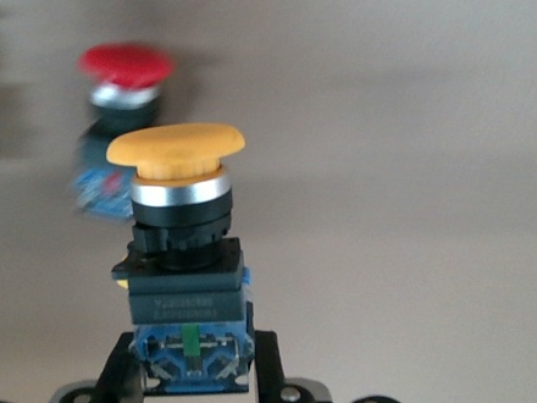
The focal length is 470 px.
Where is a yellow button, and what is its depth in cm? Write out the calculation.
Location: (170, 152)
Edge pixels: (108, 159), (243, 145)
Span in the image = √((243 − 108)² + (159 − 145)²) = 136 px
Real span ≈ 4.0 cm
Distance = focal length × real span ÷ span in the image = 470 × 4.0 ÷ 136 = 13.8 cm
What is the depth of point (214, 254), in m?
0.14
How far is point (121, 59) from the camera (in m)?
0.21
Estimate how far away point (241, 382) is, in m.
0.14
